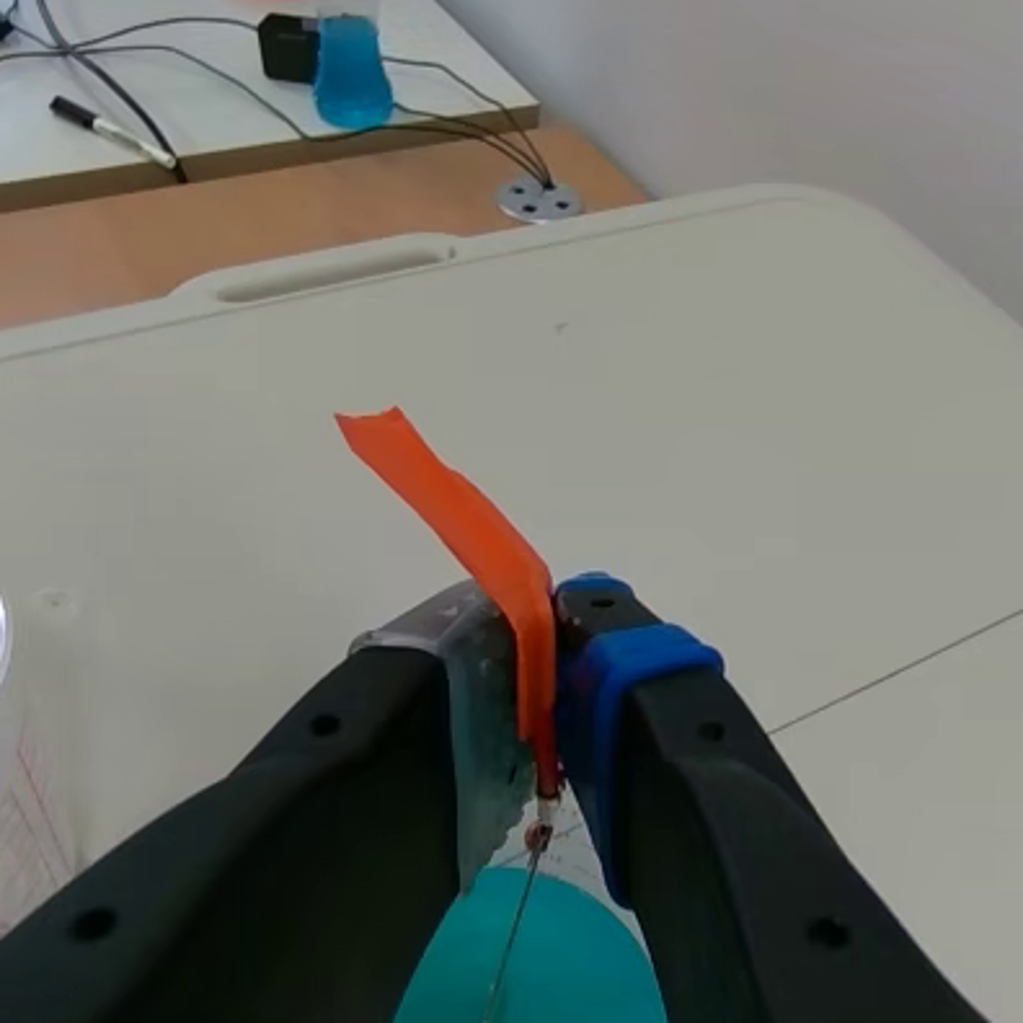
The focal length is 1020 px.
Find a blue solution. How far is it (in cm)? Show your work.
Position in the image: (352, 86)
Opposite edges: (316, 72), (383, 72)
Size in pixels = 383 - 316 = 67 px
Physical size ≈ 5.7 cm
Distance from the camera = focal length · physical size / size in pixels = 1020 · 5.7 / 67 = 86.8 cm
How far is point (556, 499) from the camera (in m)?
0.35
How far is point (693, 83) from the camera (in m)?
0.81
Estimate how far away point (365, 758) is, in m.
0.09
